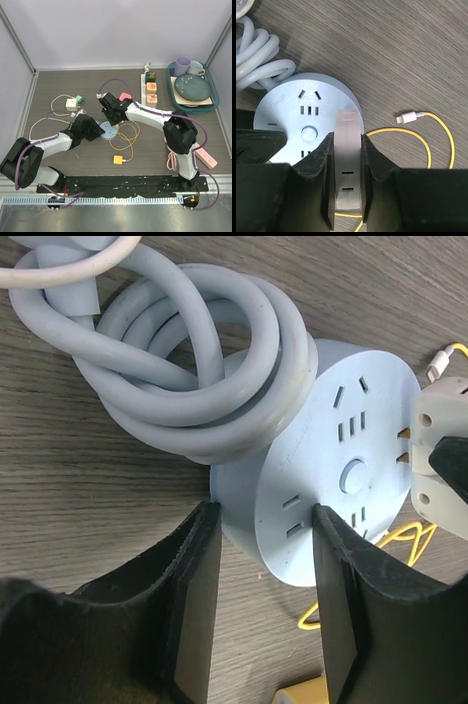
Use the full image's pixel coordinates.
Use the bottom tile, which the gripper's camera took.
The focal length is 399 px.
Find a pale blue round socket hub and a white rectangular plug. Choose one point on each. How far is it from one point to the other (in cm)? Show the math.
Pale blue round socket hub: pixel (341, 471), depth ≈ 15.0 cm
White rectangular plug: pixel (457, 416), depth ≈ 14.2 cm
Difference across the image ≈ 4.5 cm
Depth difference = 15.0 - 14.2 = 0.8 cm
Straight-line distance = √(difference across the image² + depth difference²) = √(4.5² + 0.8²) = 4.6 cm
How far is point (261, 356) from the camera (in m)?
0.095
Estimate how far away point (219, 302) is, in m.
0.110
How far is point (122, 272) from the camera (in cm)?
11.1
